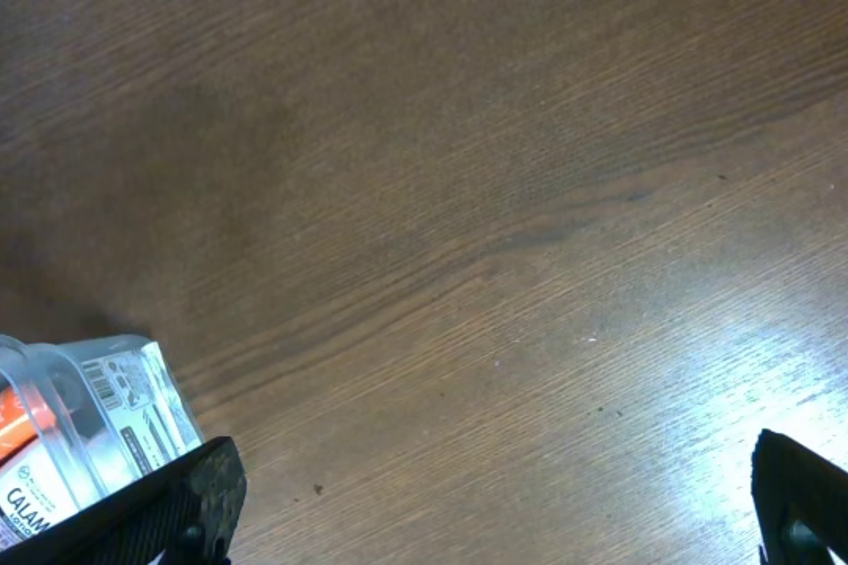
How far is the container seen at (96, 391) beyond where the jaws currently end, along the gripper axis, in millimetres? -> 101mm
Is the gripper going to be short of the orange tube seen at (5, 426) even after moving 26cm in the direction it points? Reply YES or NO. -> NO
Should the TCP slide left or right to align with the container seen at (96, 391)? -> Left
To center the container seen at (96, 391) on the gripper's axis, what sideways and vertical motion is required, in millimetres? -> 161mm left, 59mm down
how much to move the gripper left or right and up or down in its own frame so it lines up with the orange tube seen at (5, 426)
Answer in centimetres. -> 23.1cm left, 9.5cm down
